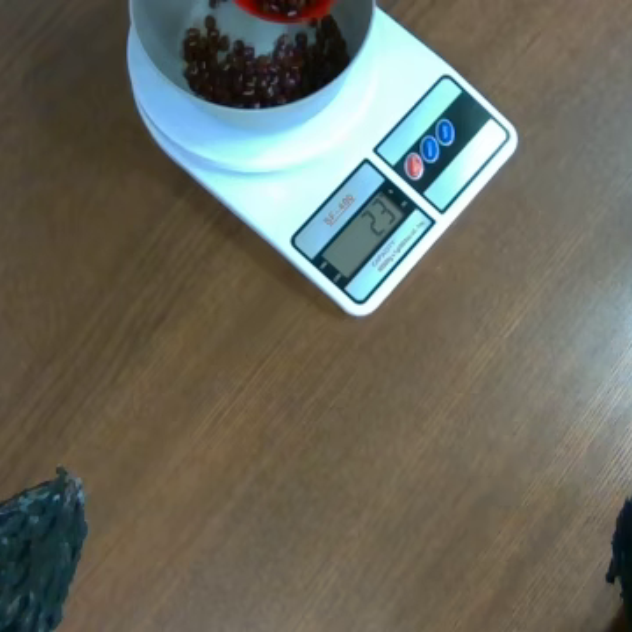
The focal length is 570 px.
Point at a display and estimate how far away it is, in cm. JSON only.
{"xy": [380, 218], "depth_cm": 33.2}
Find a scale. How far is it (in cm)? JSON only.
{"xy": [351, 185], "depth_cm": 33.1}
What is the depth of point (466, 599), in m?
0.319
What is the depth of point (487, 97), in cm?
36.7
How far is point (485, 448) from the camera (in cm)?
33.3
